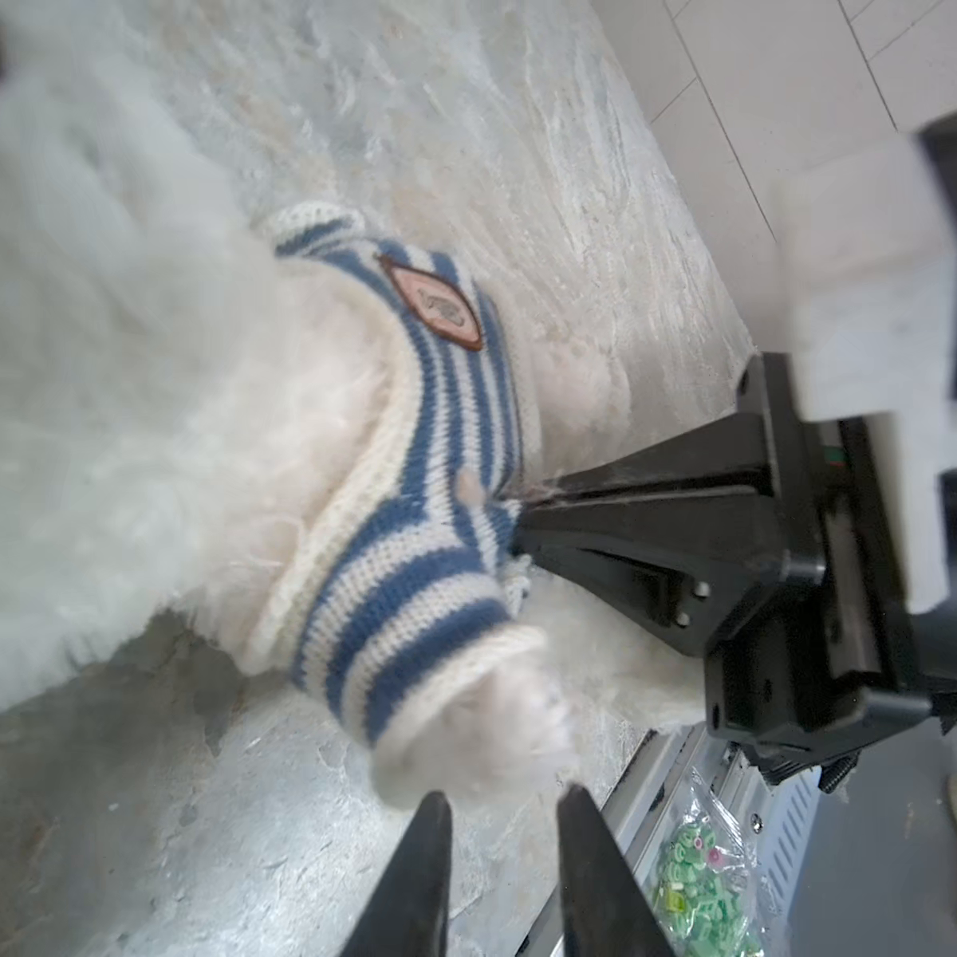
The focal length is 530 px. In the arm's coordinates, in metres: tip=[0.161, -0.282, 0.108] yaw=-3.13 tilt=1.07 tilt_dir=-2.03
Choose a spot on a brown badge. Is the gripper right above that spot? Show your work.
Brown badge: pixel (431, 297)
Spot straight below the gripper: (281, 800)
Offset right in the image ≈ -0.004 m
Offset up in the image ≈ 0.131 m
Image right, in the arm's axes = (cos(yaw), sin(yaw)) = (cos(-3.13), sin(-3.13)) = (-1.000, -0.012)
Image up, in the arm's axes = (-sin(yaw), cos(yaw)) = (0.012, -1.000)
Move = offset right * image right + offset up * image up = -0.004 * (-1.000, -0.012) + 0.131 * (0.012, -1.000) = (0.006, -0.131) m
Goal = tip + move = (0.161, -0.282) + (0.006, -0.131) = (0.167, -0.413) m
Distance to move = sqrt(0.006^2 + (-0.131)^2) = 0.131 m
Lined up (within 0.02 m)? 0.131 >= 0.02, so no
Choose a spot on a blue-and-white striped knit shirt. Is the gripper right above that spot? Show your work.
Blue-and-white striped knit shirt: pixel (411, 596)
Spot straight below the gripper: (281, 800)
Offset right in the image ≈ -0.013 m (measured parallel to the ground, though from here the point appears right of the landing spot)
Offset up in the image ≈ 0.038 m
Image right, in the arm's axes = (cos(yaw), sin(yaw)) = (cos(-3.13), sin(-3.13)) = (-1.000, -0.012)
Image up, in the arm's axes = (-sin(yaw), cos(yaw)) = (0.012, -1.000)
Move = offset right * image right + offset up * image up = -0.013 * (-1.000, -0.012) + 0.038 * (0.012, -1.000) = (0.013, -0.038) m
Goal = tip + move = (0.161, -0.282) + (0.013, -0.038) = (0.174, -0.320) m
Distance to move = sqrt(0.013^2 + (-0.038)^2) = 0.040 m
Lined up (within 0.02 m)? 0.040 >= 0.02, so no
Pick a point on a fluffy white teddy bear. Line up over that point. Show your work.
Fluffy white teddy bear: pixel (80, 400)
Spot straight below the gripper: (281, 800)
Offset right in the image ≈ -0.073 m
Offset up in the image ≈ 0.056 m
Image right, in the arm's axes = (cos(yaw), sin(yaw)) = (cos(-3.13), sin(-3.13)) = (-1.000, -0.012)
Image up, in the arm's axes = (-sin(yaw), cos(yaw)) = (0.012, -1.000)
Move = offset right * image right + offset up * image up = -0.073 * (-1.000, -0.012) + 0.056 * (0.012, -1.000) = (0.074, -0.055) m
Goal = tip + move = (0.161, -0.282) + (0.074, -0.055) = (0.235, -0.337) m
Distance to move = sqrt(0.074^2 + (-0.055)^2) = 0.092 m
Already lined up (within 0.02 m)? 0.092 >= 0.02, so no
